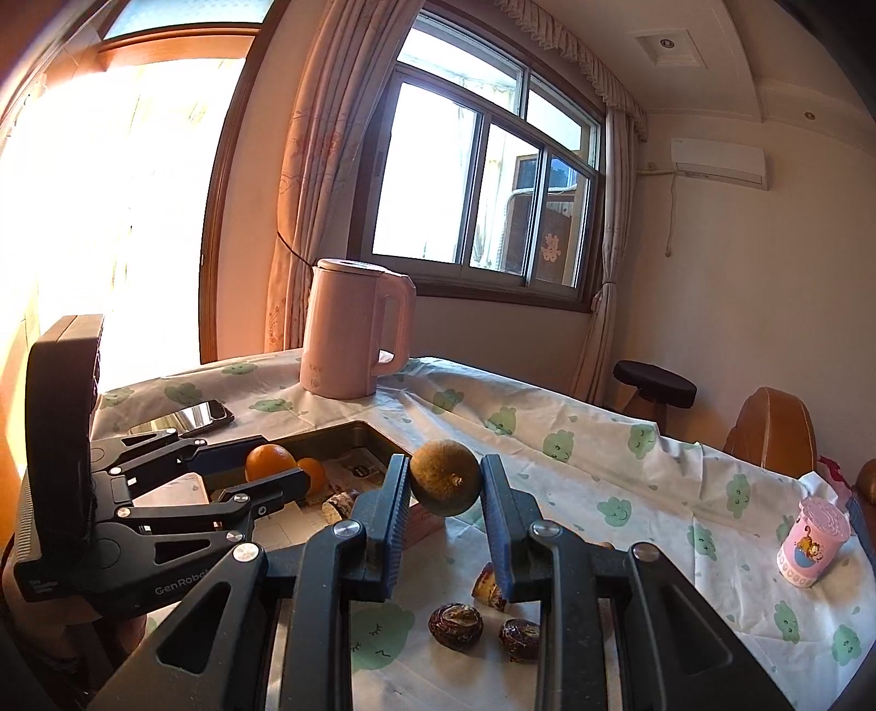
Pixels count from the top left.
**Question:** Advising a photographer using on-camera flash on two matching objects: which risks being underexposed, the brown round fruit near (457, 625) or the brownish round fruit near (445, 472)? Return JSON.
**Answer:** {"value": "the brown round fruit"}

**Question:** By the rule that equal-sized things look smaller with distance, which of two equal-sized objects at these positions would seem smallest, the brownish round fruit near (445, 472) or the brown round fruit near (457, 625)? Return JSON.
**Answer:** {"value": "the brown round fruit"}

